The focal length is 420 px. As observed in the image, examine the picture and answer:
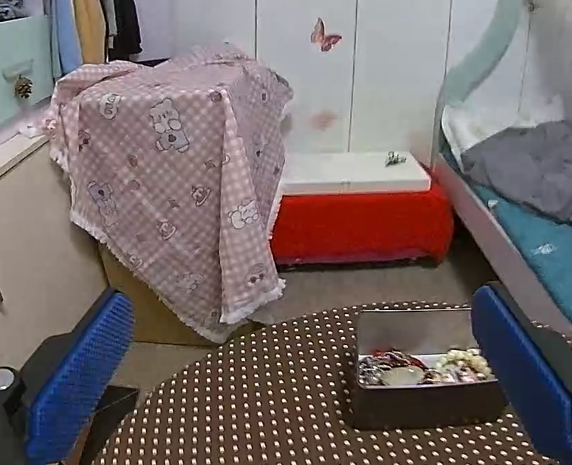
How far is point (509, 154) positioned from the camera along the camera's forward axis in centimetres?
136.7

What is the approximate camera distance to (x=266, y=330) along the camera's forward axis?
0.466 m

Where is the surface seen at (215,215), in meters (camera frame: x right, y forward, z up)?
(-0.177, 1.067, 0.040)

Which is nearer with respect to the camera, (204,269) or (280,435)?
(280,435)

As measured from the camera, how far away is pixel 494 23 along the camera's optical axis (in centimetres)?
146.3

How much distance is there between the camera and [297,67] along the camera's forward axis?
1.601 meters

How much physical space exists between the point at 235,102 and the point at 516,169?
0.974 metres

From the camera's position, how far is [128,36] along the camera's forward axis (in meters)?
1.316

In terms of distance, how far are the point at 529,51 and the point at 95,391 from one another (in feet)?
6.536

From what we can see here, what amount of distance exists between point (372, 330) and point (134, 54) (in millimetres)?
1405

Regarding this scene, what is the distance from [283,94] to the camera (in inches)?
59.07

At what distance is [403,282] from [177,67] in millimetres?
1141

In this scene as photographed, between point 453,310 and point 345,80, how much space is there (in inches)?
56.13

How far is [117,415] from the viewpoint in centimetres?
113.4

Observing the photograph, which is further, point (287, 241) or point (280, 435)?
point (287, 241)

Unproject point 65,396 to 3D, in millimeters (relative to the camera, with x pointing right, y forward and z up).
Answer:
(-47, 78, -37)

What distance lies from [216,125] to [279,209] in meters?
0.596

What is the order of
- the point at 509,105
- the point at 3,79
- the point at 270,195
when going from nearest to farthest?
the point at 3,79, the point at 270,195, the point at 509,105

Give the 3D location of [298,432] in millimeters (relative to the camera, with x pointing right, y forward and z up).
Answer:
(9, 352, -180)

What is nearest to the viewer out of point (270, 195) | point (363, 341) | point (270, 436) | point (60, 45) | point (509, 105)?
point (270, 436)

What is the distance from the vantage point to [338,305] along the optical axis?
1.528m

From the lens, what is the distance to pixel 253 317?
1213 millimetres

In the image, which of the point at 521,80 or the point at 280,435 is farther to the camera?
the point at 521,80
